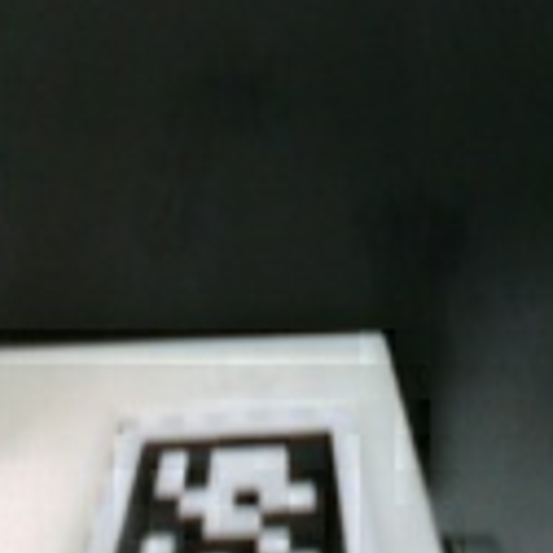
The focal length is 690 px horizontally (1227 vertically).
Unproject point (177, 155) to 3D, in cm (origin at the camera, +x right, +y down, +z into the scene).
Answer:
(-1.3, -0.9, 8.8)

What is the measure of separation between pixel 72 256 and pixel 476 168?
5.2 cm

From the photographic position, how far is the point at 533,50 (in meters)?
0.086

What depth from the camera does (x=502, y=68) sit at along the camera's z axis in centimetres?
8.6

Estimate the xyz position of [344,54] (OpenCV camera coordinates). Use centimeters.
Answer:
(0.9, -1.6, 8.6)

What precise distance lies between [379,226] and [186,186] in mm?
25

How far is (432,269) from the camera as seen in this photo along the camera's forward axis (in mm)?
90

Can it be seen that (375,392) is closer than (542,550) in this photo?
Yes

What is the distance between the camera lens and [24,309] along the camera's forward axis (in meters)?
0.091

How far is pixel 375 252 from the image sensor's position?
9.0 centimetres

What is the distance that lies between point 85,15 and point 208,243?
0.072 feet

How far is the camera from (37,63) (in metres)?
0.087

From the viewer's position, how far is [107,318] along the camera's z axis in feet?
0.301

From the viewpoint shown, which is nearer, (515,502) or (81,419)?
(81,419)

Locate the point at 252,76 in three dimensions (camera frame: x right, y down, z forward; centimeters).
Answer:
(-0.3, -1.4, 8.7)

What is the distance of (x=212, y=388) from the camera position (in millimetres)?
78

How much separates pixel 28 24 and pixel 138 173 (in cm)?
1.7

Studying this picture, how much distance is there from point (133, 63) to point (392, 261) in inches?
1.42

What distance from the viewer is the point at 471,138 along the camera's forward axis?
88 mm

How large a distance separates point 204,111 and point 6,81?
0.080 feet

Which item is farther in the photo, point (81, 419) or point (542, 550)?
point (542, 550)
